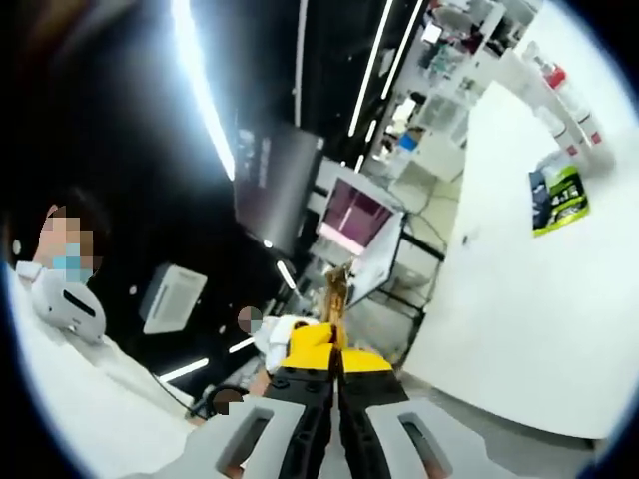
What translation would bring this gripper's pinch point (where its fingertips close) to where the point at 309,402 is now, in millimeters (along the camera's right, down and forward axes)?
(-20, -3, -69)

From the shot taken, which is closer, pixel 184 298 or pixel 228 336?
pixel 184 298

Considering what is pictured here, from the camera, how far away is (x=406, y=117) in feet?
13.23

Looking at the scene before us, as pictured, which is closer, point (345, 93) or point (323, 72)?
point (323, 72)

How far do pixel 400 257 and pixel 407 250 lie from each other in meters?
0.12

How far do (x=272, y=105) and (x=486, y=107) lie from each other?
2761 mm

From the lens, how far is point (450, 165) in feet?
7.68

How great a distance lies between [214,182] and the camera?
2268 mm

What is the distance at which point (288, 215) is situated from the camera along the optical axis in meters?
0.79

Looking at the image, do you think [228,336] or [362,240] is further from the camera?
[228,336]

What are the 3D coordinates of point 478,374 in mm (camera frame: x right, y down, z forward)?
(200, 172, 201)

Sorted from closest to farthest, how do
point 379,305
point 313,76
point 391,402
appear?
1. point 391,402
2. point 379,305
3. point 313,76

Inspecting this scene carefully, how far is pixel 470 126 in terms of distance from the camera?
68.5cm

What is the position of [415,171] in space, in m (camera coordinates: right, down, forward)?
(1.415, -1.341, 3.243)

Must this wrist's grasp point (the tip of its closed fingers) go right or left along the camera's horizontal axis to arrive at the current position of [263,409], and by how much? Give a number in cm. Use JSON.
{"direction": "left", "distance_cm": 3.4}

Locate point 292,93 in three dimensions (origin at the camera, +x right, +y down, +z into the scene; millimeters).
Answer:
(-612, -2339, 2485)

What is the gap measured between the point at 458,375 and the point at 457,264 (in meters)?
0.26

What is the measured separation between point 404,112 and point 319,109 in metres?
2.13

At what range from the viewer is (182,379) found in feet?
9.58

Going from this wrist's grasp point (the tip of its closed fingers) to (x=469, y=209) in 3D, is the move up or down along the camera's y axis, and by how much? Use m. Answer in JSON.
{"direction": "up", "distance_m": 0.163}

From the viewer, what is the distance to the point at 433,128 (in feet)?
5.27

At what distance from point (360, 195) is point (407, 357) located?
49.7 cm

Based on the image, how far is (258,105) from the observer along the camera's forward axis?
2164mm

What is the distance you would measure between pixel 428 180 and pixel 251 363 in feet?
18.03

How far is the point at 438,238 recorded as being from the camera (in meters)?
2.32

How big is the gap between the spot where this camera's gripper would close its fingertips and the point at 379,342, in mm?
1741

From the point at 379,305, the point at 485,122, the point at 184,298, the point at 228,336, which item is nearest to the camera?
the point at 485,122
